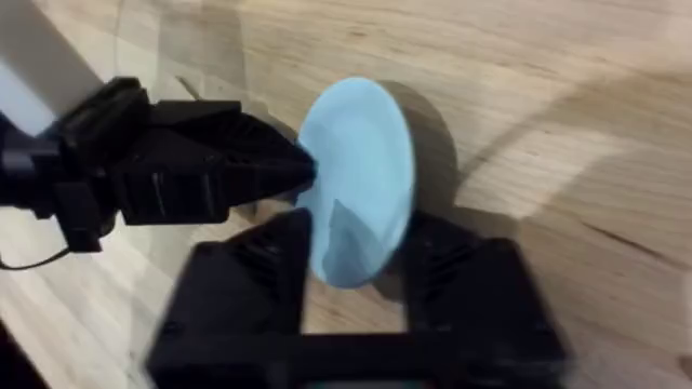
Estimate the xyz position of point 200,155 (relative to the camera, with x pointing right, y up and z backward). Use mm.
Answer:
(-76, 17, -200)

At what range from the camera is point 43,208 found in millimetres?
223

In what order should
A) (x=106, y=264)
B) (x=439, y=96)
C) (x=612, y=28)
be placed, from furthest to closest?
(x=106, y=264), (x=439, y=96), (x=612, y=28)

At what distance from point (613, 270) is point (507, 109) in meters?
0.088

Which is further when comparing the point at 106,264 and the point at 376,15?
the point at 106,264

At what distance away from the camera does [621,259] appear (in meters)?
0.175

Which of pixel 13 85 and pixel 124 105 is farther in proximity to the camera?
pixel 124 105

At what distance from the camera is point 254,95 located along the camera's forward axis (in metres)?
0.284

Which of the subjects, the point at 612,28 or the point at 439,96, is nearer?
the point at 612,28

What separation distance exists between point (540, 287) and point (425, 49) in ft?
0.449

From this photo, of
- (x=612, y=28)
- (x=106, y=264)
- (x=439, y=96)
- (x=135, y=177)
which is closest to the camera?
(x=612, y=28)

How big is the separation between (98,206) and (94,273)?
293 mm

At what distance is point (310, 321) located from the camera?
0.272m

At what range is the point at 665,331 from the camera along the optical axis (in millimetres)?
168

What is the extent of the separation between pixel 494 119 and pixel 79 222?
0.214 meters

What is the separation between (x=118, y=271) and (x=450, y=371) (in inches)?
15.67

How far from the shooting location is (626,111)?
170 mm

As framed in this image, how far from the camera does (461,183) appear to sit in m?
0.210

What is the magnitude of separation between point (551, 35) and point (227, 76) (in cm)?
21.9

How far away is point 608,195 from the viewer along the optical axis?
176 millimetres

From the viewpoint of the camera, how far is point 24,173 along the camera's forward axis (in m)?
0.202

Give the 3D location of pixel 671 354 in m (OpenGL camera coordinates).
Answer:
(0.136, -0.071, -0.168)

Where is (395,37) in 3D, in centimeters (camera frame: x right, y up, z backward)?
(2.5, 8.6, -22.4)
